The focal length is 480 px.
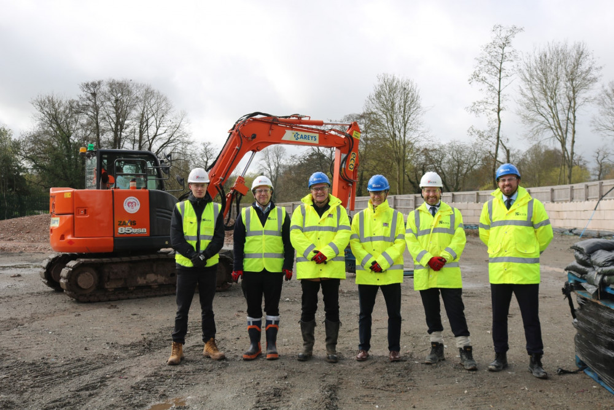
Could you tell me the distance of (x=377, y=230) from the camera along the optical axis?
16.7ft

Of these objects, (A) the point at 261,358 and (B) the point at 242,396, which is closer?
(B) the point at 242,396

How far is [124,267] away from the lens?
858 cm

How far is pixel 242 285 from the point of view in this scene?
5352mm

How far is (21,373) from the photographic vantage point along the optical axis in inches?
188

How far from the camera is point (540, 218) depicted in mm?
4652

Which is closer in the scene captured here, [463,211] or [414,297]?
[414,297]

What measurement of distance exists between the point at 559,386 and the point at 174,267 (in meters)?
6.73

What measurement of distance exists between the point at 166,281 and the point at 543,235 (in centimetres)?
665

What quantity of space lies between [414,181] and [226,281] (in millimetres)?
31414

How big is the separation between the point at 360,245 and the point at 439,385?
157 centimetres

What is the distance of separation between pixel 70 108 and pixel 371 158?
21.9 metres

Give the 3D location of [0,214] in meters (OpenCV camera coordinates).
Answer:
(-18.98, 0.61, 29.89)

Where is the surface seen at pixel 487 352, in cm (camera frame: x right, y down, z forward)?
(199, 162, 532)

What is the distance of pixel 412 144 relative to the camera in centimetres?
3469

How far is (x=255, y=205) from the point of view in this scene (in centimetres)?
526

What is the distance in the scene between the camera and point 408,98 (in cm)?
3406

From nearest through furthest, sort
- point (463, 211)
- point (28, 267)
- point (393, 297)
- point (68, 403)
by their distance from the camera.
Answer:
1. point (68, 403)
2. point (393, 297)
3. point (28, 267)
4. point (463, 211)

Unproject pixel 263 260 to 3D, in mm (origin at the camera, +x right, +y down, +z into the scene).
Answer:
(-457, 589, 5094)

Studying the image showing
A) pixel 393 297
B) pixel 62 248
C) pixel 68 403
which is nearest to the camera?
pixel 68 403

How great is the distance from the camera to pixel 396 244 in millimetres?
5062

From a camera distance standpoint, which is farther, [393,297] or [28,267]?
[28,267]

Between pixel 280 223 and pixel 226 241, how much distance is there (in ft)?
53.5
